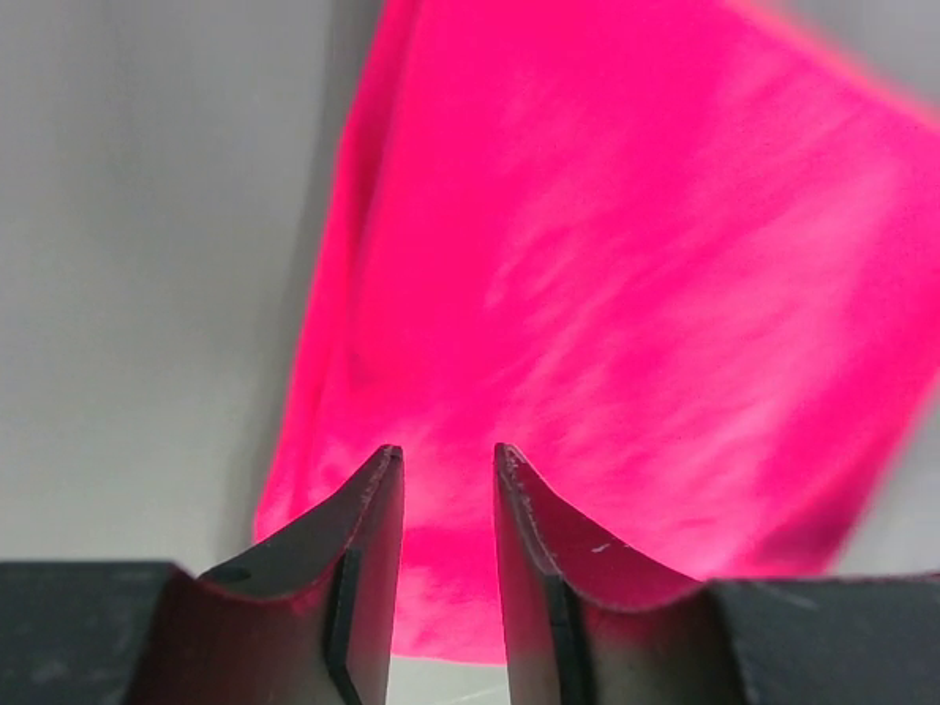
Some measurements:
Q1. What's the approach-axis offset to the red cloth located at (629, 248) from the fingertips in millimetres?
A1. About 59 millimetres.

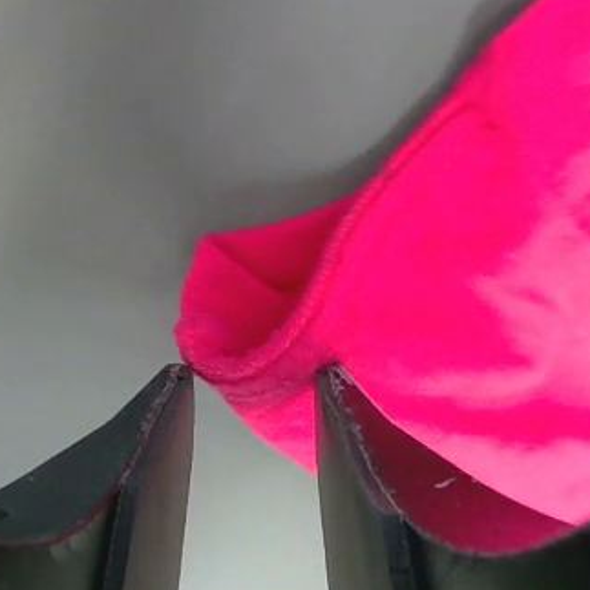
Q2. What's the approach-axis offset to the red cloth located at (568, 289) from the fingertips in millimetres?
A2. About 29 millimetres.

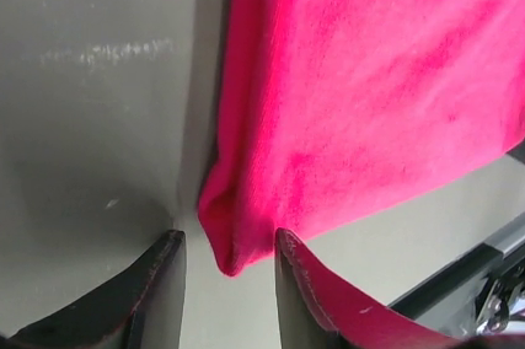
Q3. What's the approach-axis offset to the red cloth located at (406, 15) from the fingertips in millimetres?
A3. About 51 millimetres.

